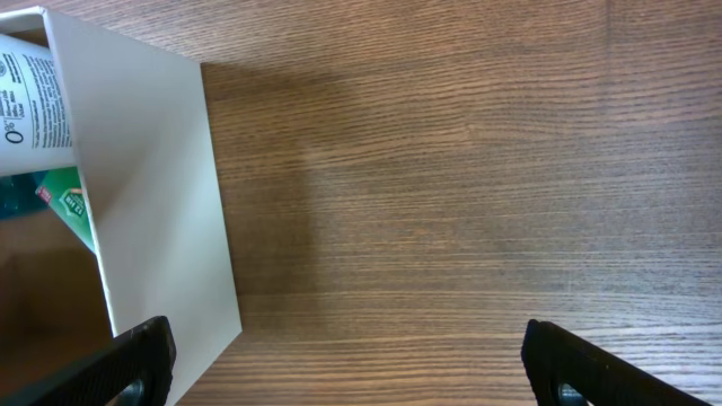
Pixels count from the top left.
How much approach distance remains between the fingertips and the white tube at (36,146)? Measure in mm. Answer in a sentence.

Only counting the approach direction, the white tube is forward of the fingertip plane by 68 mm.

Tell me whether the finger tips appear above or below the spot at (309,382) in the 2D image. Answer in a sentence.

The finger tips appear above the spot at (309,382) in the 2D image.

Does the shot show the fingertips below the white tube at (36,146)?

Yes.

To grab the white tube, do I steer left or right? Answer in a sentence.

Compared with the jaws, the white tube is off to the left.

